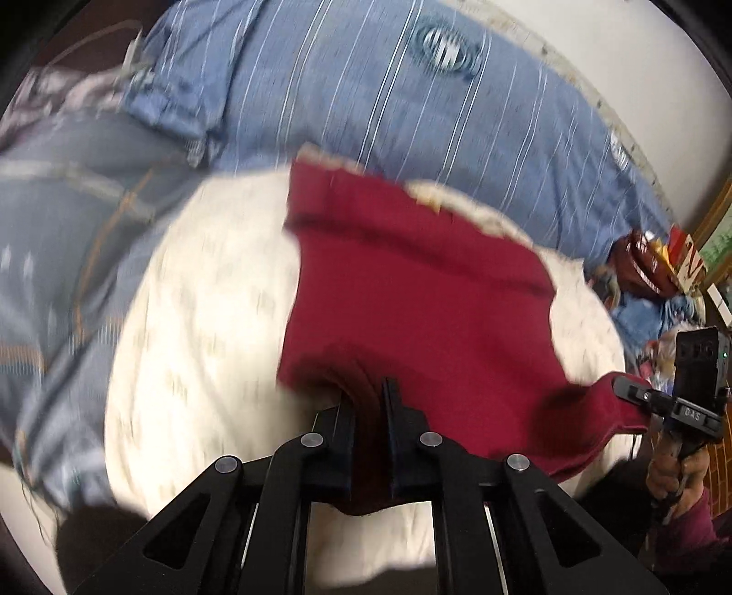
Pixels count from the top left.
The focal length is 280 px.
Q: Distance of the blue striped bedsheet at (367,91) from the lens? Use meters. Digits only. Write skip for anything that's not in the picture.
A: 0.376
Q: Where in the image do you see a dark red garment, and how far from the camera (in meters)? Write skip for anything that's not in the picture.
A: (411,296), 0.289 m
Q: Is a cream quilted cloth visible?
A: Yes.
